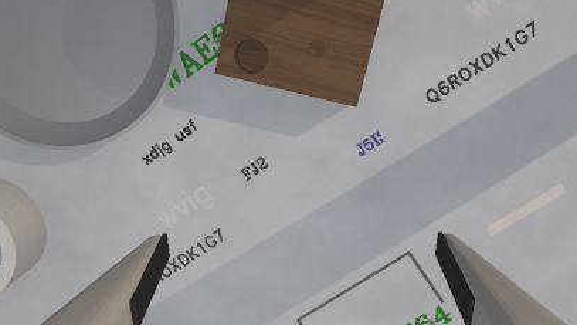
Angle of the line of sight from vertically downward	14 deg
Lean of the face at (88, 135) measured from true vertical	54 deg
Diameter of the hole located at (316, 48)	1.3 centimetres
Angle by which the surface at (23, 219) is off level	90 deg
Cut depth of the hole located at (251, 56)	1.8 centimetres
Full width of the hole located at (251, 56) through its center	2.6 centimetres
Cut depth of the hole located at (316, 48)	0.4 centimetres
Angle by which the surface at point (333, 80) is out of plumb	90 deg
